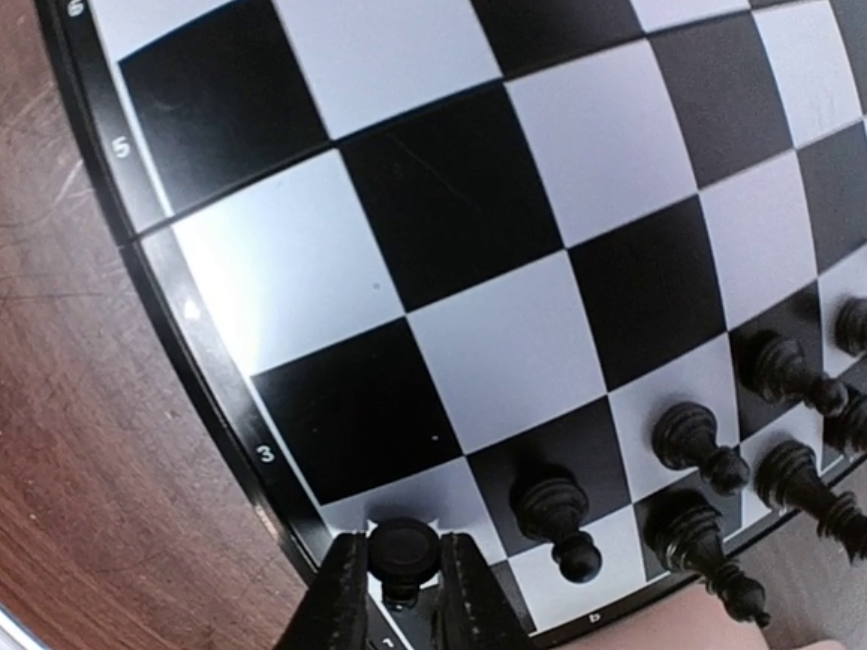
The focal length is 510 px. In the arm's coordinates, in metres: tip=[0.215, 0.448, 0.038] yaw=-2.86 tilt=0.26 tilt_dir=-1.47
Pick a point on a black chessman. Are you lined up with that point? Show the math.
Black chessman: pixel (403, 542)
Going straight down, the gripper lands at: (404, 559)
Offset right in the picture ≈ -0.001 m
Offset up in the picture ≈ 0.005 m
Picture right, in the arm's axes = (cos(yaw), sin(yaw)) = (cos(-2.86), sin(-2.86)) = (-0.961, -0.278)
Picture up, in the arm's axes = (-sin(yaw), cos(yaw)) = (0.278, -0.961)
Move = offset right × picture right + offset up × picture up = -0.001 × (-0.961, -0.278) + 0.005 × (0.278, -0.961) = (0.002, -0.005) m
Goal = tip + move = (0.215, 0.448) + (0.002, -0.005) = (0.217, 0.443) m
Distance to move = √(0.002² + (-0.005)²) = 0.005 m
Lined up (within 0.02 m)? 0.005 < 0.02, so yes
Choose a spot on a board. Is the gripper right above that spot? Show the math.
Board: pixel (478, 217)
Going straight down, the gripper lands at: (404, 559)
Offset right in the picture ≈ 0.014 m
Offset up in the picture ≈ 0.067 m
Picture right, in the arm's axes = (cos(yaw), sin(yaw)) = (cos(-2.86), sin(-2.86)) = (-0.961, -0.278)
Picture up, in the arm's axes = (-sin(yaw), cos(yaw)) = (0.278, -0.961)
Move = offset right × picture right + offset up × picture up = 0.014 × (-0.961, -0.278) + 0.067 × (0.278, -0.961) = (0.005, -0.068) m
Goal = tip + move = (0.215, 0.448) + (0.005, -0.068) = (0.220, 0.380) m
Distance to move = √(0.005² + (-0.068)²) = 0.068 m
Lined up (within 0.02 m)? 0.068 ≥ 0.02, so no
